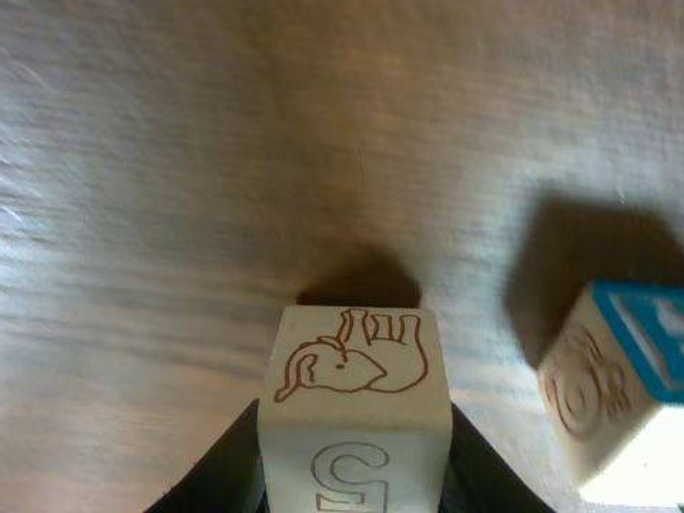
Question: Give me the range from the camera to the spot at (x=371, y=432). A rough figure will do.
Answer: 0.07 m from the camera.

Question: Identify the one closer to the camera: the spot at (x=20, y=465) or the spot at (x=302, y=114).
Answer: The spot at (x=302, y=114) is in front.

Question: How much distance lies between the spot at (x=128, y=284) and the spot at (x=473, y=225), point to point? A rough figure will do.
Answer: Roughly 0.07 m in a straight line.

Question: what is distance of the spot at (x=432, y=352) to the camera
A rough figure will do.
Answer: Close to 0.08 m.

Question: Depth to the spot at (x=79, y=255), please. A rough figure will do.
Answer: Approximately 0.09 m.

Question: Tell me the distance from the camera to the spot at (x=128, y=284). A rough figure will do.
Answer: 0.10 m from the camera.

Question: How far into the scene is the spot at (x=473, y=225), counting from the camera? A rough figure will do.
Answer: The depth is 0.09 m.

